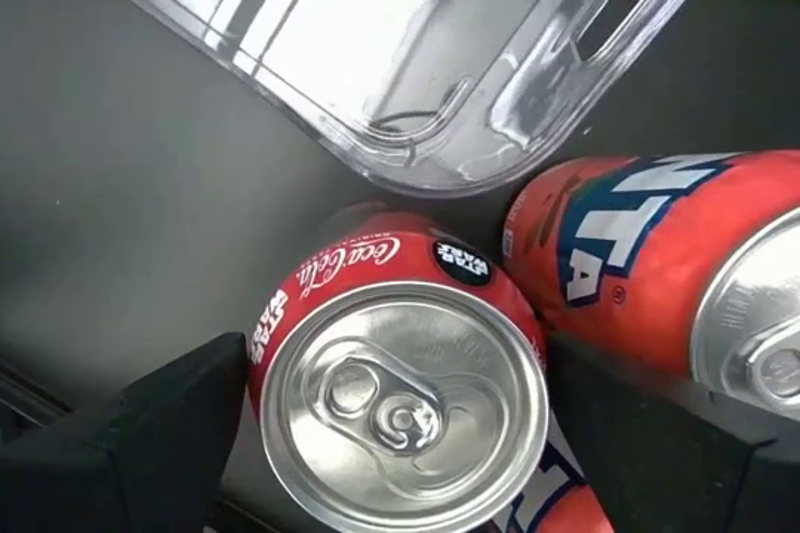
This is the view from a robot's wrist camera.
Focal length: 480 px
The gap between the jaw tips and the orange Fanta can at 670,282 is about 5.7 cm.
Right now, the upright red Coca-Cola can at 396,391 is 1.8 cm from the gripper tips.
